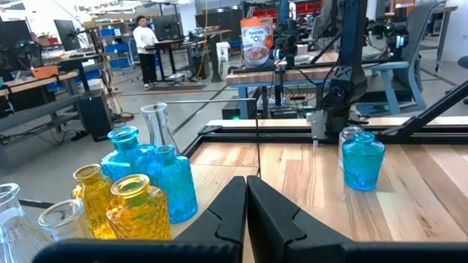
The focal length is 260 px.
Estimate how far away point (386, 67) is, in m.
1.748
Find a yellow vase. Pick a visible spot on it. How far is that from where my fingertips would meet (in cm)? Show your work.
Where the fingertips would meet: pixel (248, 189), depth ≈ 11.0 cm
Yellow vase: pixel (138, 218), depth ≈ 30.2 cm
Forward = object depth - fingertip depth = 30.2 - 11.0 = 19.2 cm
Right of the fingertips ≈ -10.9 cm
Down from the fingertips ≈ 6.8 cm
Total distance = sqrt(forward^2 + right^2 + down^2) = sqrt(19.2^2 + (-10.9)^2 + 6.8^2) = 23.1 cm
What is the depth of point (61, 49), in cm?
380.6
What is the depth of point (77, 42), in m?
3.843
